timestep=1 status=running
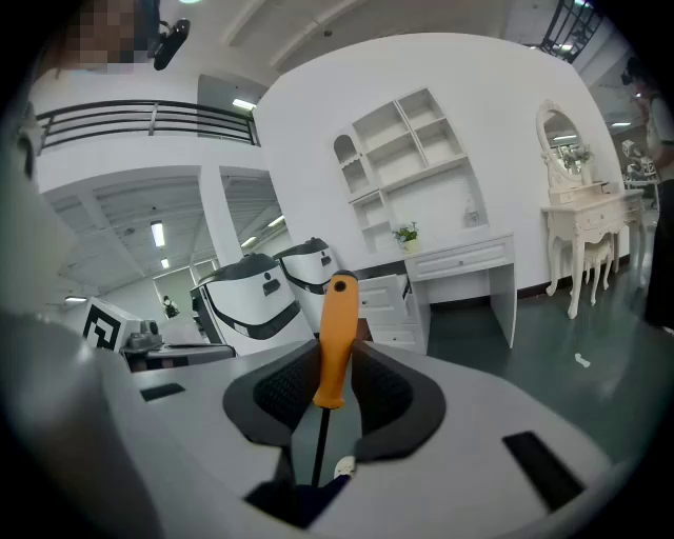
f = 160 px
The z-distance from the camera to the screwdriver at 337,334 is 10.3 centimeters.
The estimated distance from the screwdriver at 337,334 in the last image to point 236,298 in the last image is 94.0 centimeters.
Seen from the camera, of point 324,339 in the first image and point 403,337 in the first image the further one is point 403,337 in the first image.
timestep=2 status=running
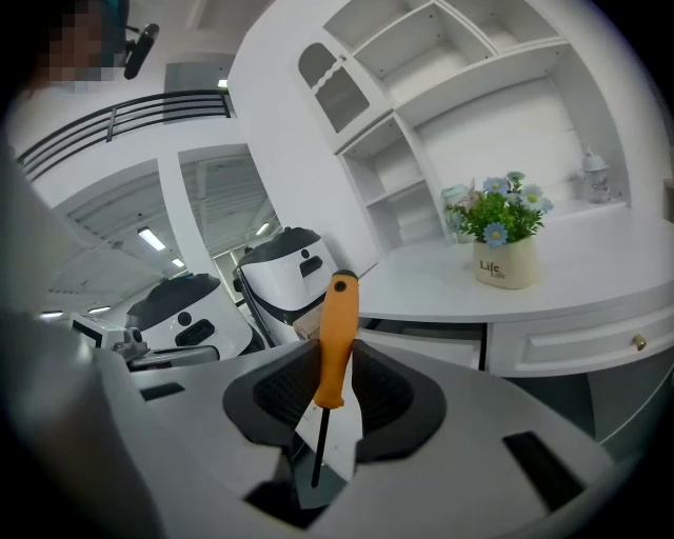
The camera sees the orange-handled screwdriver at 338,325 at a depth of 10.4 centimeters.
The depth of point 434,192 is 44.8 centimeters.
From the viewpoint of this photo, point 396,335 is 40.2 centimeters away.
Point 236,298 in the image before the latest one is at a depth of 82.1 centimeters.
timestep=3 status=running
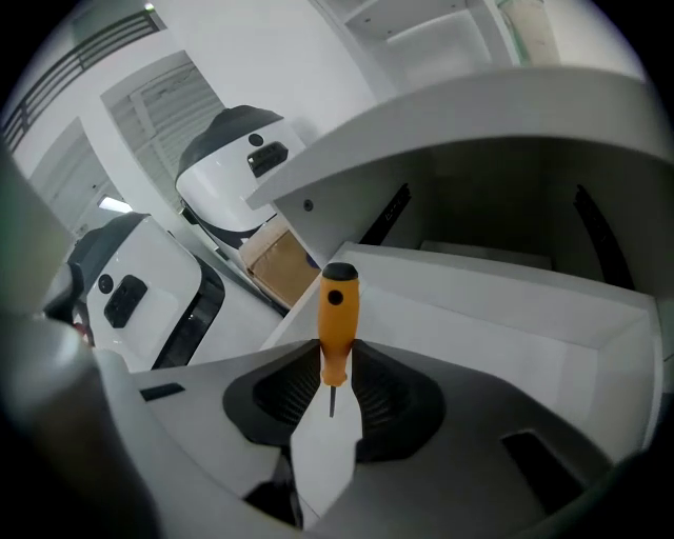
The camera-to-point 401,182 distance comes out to 32.1 centimeters.
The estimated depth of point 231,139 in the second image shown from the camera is 134.6 centimeters.
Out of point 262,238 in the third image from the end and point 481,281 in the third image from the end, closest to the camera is point 481,281 in the third image from the end.
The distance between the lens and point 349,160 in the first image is 120.2 centimeters.
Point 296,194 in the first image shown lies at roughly 193.6 centimeters from the camera.
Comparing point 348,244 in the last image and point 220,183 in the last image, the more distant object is point 220,183 in the last image.
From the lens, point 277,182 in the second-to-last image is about 134.8 centimeters away.
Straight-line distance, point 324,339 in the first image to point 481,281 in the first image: 167.9 centimeters.
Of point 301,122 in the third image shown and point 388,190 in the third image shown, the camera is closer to point 388,190 in the third image shown.
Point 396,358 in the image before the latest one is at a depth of 7.9 centimeters.
